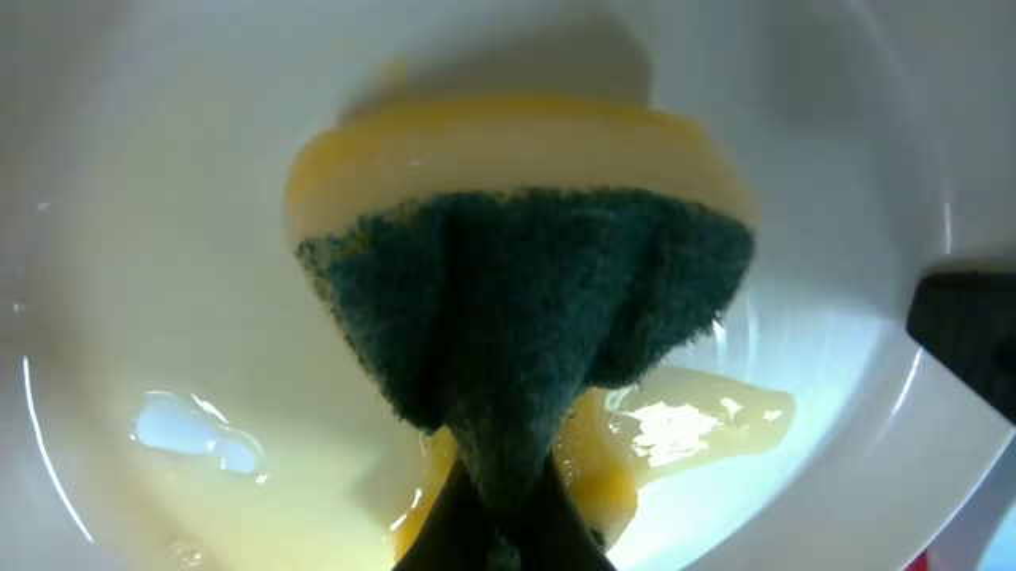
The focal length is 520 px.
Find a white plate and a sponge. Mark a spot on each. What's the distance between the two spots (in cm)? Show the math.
White plate: pixel (167, 100), depth ≈ 6.9 cm
Sponge: pixel (519, 227), depth ≈ 7.3 cm
Difference in the image plane ≈ 5.1 cm
Depth difference = 7.3 − 6.9 = 0.4 cm
Total distance = √(difference in the image plane² + depth difference²) = √(5.1² + 0.4²) = 5.1 cm
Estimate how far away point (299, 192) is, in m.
0.077
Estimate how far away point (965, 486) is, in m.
0.116
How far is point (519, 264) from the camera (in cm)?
7.2
